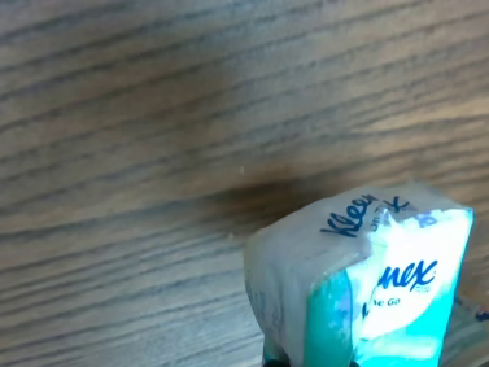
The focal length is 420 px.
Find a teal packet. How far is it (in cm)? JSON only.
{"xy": [353, 263], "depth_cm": 7.4}
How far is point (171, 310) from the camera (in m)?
0.16
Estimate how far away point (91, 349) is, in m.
0.16
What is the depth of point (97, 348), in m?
0.16
